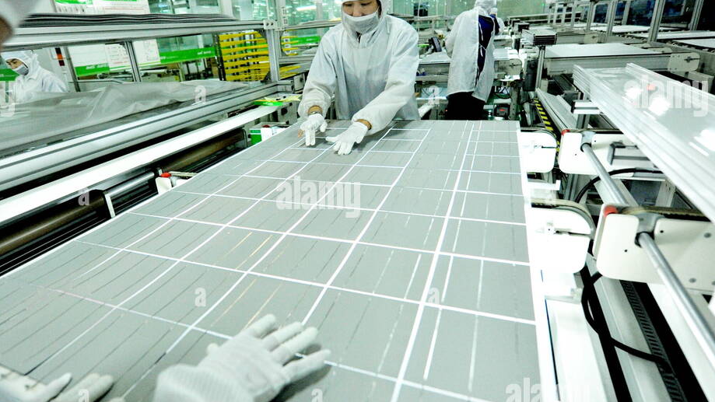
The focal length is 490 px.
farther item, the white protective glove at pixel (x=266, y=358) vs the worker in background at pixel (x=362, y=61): worker in background
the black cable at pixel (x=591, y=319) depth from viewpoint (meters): 0.97
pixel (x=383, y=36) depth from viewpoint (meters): 1.72
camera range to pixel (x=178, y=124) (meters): 1.54
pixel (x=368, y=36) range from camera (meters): 1.72
